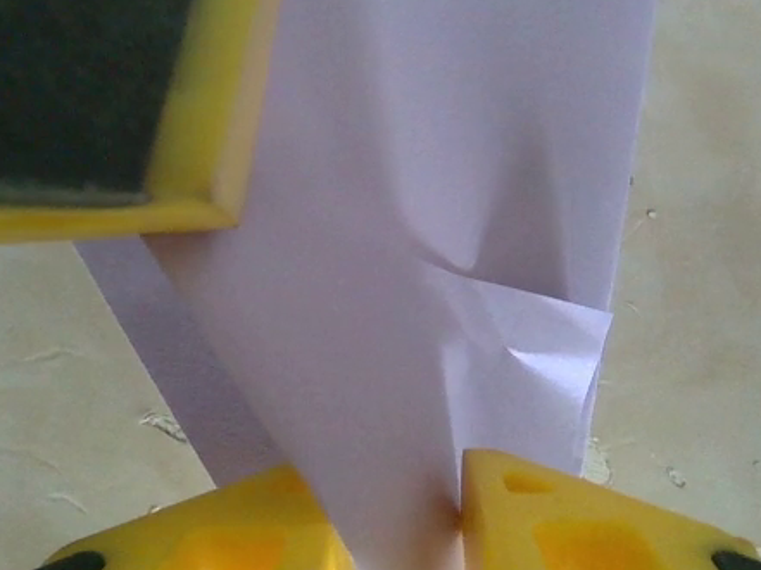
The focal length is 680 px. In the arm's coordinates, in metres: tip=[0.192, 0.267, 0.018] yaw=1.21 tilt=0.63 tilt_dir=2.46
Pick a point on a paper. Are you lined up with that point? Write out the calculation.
Paper: pixel (401, 297)
Where the gripper would land if lowered vertically: (412, 483)
Error right in the image ≈ 0.001 m
Error up in the image ≈ 0.025 m
Image right, in the arm's axes = (cos(yaw), sin(yaw)) = (cos(1.21), sin(1.21)) = (0.353, 0.936)
Image up, in the arm's axes = (-sin(yaw), cos(yaw)) = (-0.936, 0.353)
Move = error right * image right + error up * image up = 0.001 * (0.353, 0.936) + 0.025 * (-0.936, 0.353) = (-0.023, 0.010) m
New position = tip + move = (0.192, 0.267) + (-0.023, 0.010) = (0.169, 0.277) m
Length of the move = sqrt((-0.023)^2 + 0.010^2) = 0.025 m
Lined up (within 0.02 m)? 0.025 >= 0.02, so no
